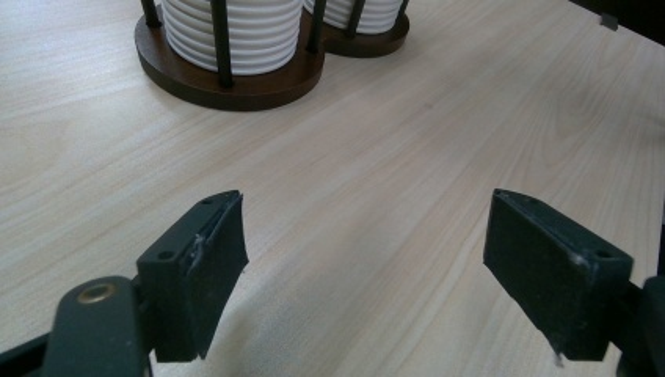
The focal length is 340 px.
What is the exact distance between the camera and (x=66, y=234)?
122mm

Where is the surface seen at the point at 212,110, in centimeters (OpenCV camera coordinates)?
(-6.3, -4.1, 17.7)

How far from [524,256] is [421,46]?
23.7cm

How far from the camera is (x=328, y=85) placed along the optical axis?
21.3cm

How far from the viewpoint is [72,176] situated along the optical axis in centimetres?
13.7

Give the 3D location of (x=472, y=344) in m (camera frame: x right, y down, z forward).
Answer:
(0.054, 0.060, 0.131)

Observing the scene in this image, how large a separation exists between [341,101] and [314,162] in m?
0.055

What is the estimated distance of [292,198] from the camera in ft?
0.505

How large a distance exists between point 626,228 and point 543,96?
12.2 cm

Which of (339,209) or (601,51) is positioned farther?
(601,51)

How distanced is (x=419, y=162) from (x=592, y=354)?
0.428ft

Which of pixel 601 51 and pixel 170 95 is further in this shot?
pixel 601 51

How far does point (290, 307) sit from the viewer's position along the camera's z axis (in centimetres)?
12.4

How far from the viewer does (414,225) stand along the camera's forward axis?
0.527ft

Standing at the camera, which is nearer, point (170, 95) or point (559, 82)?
point (170, 95)

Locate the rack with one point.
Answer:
(236, 84)

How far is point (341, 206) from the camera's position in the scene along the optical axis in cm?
15.8

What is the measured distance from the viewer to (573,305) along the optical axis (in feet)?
0.210
